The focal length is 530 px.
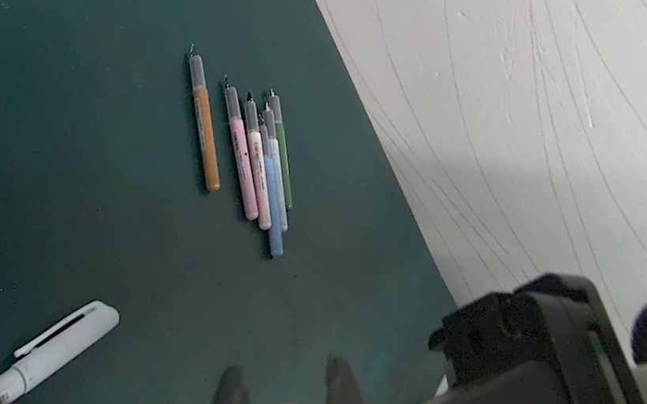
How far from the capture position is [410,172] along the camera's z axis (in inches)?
29.72

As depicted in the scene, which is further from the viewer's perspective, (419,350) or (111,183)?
(419,350)

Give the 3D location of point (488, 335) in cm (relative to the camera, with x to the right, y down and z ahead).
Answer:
(4.8, 3.5, 17.4)

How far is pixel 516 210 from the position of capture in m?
0.707

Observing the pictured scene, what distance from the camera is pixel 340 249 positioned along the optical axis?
530mm

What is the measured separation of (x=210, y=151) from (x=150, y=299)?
0.388 feet

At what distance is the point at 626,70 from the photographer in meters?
0.622

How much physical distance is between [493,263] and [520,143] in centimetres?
15.0

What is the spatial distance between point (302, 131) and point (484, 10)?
30.2 centimetres

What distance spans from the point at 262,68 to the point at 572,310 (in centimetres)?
41.8

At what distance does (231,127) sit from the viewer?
442 millimetres

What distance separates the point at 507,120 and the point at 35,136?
56.4 centimetres

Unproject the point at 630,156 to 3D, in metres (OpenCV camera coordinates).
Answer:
(0.347, -0.055, 0.641)

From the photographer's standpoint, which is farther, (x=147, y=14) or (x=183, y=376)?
(x=147, y=14)

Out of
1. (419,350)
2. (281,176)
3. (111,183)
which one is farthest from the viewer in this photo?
(419,350)

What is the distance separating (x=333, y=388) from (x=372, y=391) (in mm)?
421

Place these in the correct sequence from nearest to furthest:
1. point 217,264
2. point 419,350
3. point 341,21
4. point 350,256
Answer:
point 217,264 → point 350,256 → point 419,350 → point 341,21

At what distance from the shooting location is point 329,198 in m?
0.548

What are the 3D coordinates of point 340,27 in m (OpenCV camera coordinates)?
(0.024, -0.240, 0.750)

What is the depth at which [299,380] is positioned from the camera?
1.376ft

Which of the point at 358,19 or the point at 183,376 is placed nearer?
the point at 183,376

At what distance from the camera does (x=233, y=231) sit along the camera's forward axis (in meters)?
0.410

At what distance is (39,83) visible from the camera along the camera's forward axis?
303 mm
